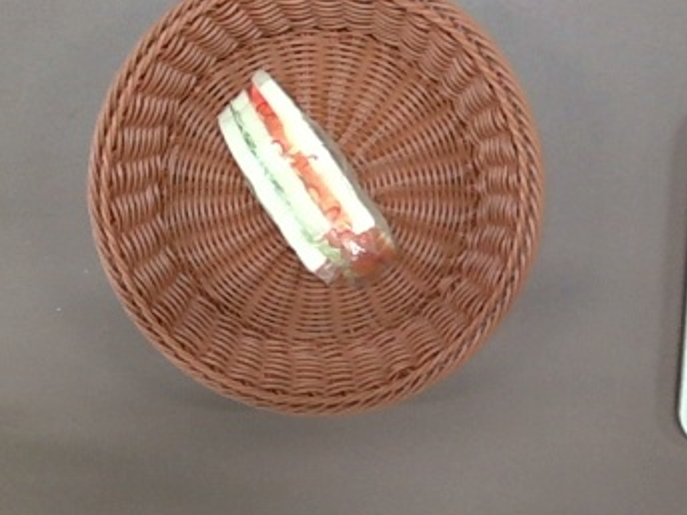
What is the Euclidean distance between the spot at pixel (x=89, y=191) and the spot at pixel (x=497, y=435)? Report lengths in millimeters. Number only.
345
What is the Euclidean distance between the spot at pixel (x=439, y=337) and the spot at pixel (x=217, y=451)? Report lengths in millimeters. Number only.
197
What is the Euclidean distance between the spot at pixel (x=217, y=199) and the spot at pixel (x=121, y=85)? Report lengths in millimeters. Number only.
100
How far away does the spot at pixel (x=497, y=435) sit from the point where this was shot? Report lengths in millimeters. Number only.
590
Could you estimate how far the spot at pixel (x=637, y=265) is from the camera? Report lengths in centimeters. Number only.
56.8
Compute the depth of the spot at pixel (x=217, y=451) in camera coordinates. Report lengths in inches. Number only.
23.3
